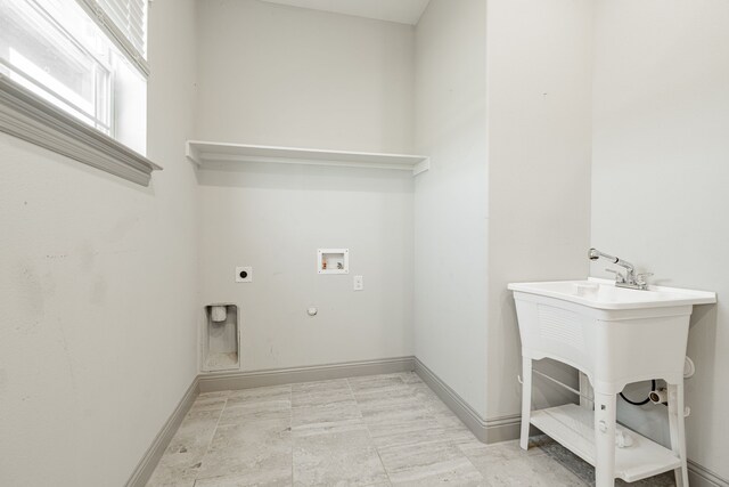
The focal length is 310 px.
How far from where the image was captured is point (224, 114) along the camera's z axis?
226cm

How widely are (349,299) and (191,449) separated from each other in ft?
4.32

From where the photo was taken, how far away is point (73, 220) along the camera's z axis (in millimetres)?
936

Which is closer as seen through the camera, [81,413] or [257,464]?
[81,413]

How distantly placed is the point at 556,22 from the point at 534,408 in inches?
84.0

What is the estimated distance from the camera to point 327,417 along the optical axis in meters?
1.91

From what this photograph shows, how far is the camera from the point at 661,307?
3.98 feet

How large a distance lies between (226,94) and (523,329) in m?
2.45

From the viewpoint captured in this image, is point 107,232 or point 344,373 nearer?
point 107,232

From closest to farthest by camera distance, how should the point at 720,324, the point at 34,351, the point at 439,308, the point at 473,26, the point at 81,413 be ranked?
the point at 34,351 → the point at 81,413 → the point at 720,324 → the point at 473,26 → the point at 439,308

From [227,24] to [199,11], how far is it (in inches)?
7.5

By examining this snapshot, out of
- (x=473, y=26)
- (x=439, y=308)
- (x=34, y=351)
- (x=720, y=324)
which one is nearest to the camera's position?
(x=34, y=351)

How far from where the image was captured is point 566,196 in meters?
1.76

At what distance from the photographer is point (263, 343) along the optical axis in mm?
2332

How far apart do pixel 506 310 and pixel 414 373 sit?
117 cm

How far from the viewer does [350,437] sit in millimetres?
1716

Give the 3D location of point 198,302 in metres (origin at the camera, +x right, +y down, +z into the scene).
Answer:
(-1.18, 0.42, 2.22)

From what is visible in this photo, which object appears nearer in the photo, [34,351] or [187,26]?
[34,351]

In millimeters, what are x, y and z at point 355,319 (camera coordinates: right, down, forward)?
(-68, 609, 2492)

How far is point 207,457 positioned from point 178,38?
7.51ft

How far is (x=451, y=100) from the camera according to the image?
1994 millimetres

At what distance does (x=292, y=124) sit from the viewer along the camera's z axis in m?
2.37

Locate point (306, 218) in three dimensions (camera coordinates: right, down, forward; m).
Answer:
(-0.44, -0.19, 2.40)
